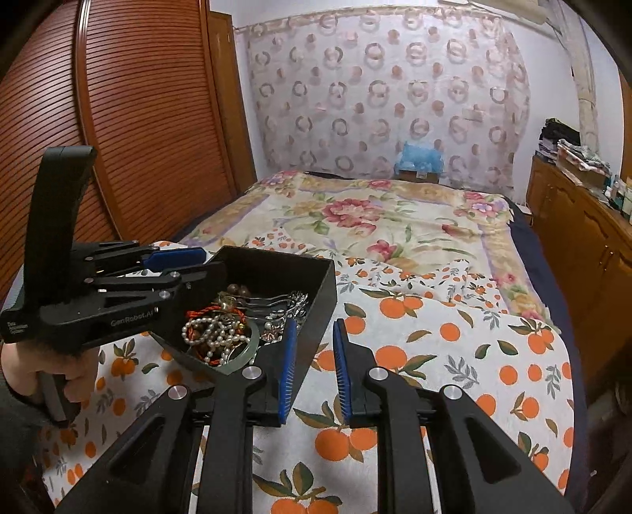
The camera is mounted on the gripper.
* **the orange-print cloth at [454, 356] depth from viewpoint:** 18 cm
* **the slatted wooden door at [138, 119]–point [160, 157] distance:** 21 cm
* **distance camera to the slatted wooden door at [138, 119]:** 64 cm
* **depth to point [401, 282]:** 63 cm
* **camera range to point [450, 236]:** 80 cm
